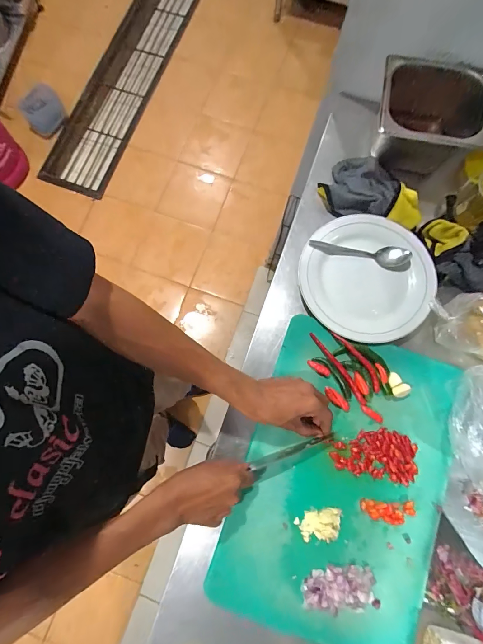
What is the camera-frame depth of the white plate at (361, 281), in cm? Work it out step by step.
Edge pixels: (297, 280), (437, 281)
Physical size across the view: about 23.9 cm
Size in pixels = sqrt((437 - 297)^2 + (281 - 280)^2) = 140 px
Focal length: about 320 px
Distance from the camera = focal length * physical size / size in pixels = 320 * 23.9 / 140 = 54.6 cm
